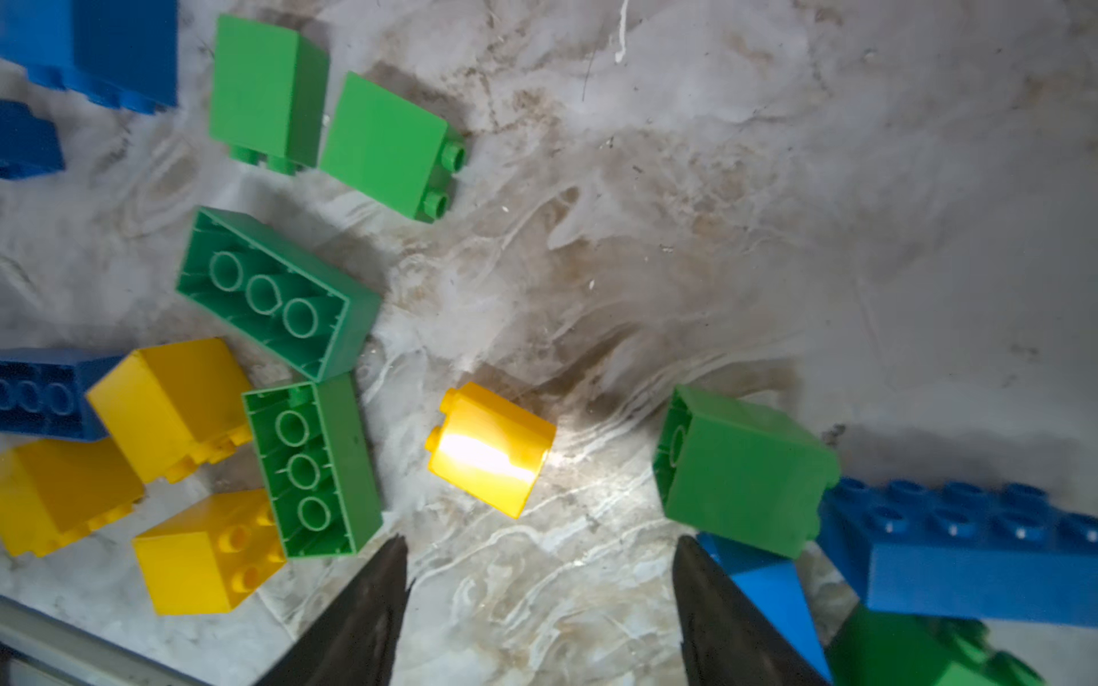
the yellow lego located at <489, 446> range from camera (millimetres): 137
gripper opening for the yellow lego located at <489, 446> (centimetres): 3.8
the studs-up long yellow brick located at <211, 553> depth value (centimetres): 14.7
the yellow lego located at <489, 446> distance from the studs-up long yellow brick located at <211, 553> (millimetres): 116
